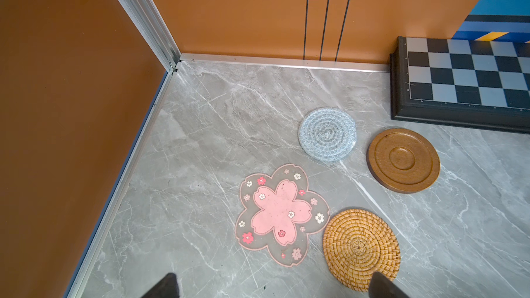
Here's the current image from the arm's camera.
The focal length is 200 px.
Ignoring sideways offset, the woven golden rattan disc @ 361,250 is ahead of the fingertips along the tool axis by fifteen centimetres.
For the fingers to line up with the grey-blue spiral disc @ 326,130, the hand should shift ten centimetres right.
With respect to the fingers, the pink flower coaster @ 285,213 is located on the right.
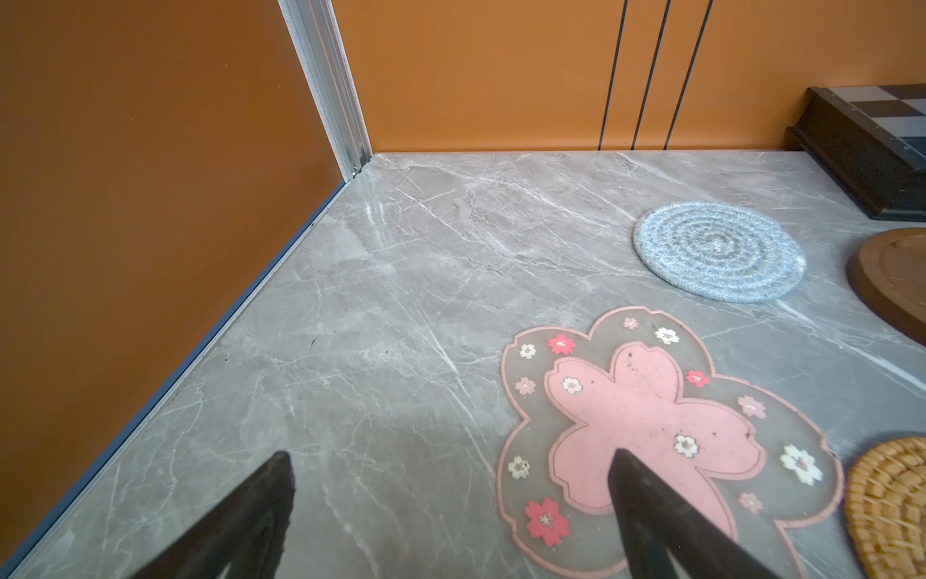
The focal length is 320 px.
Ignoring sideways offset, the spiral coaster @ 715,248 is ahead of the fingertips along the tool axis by sixteen centimetres.
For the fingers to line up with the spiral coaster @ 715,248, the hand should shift twenty centimetres right.
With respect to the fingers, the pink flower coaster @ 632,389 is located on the right.
